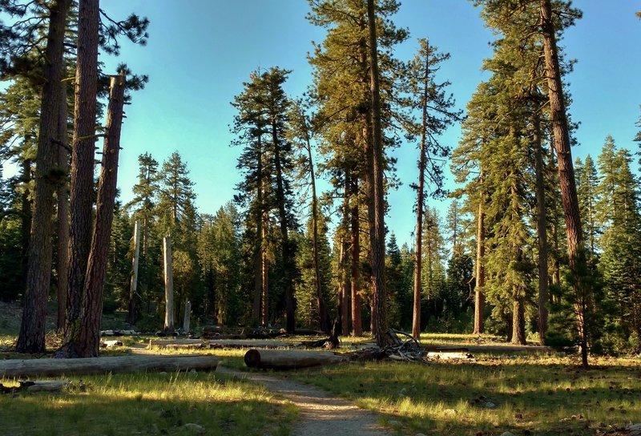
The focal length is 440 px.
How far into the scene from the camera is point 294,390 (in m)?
9.63

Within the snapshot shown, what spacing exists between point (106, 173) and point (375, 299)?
9.39 m

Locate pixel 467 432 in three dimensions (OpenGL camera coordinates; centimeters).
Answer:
(208, -303, -616)

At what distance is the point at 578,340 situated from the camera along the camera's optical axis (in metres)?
12.1

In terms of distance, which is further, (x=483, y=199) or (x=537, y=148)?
(x=483, y=199)

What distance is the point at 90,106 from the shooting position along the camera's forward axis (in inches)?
462

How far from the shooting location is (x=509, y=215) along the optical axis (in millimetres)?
24531

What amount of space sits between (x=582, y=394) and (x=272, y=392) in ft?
20.7

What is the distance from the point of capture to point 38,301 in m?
13.2

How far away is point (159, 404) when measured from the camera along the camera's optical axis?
674 centimetres

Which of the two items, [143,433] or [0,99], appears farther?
[0,99]

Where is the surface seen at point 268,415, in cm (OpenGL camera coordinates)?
(-83, -311, -685)

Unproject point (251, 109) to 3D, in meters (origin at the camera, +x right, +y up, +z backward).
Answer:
(-5.02, 7.96, -31.94)

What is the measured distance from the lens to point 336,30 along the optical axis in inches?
828

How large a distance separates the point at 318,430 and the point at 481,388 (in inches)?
202

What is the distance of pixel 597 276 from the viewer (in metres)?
11.7

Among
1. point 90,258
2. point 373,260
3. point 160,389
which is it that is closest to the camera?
point 160,389

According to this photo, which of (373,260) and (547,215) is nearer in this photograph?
(373,260)

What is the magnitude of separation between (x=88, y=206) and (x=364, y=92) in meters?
12.6

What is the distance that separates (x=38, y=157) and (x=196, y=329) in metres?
19.9

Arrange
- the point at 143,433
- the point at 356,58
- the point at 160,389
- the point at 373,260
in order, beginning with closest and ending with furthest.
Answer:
the point at 143,433 < the point at 160,389 < the point at 373,260 < the point at 356,58

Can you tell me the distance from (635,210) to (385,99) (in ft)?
113

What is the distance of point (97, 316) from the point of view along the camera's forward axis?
35.3 ft
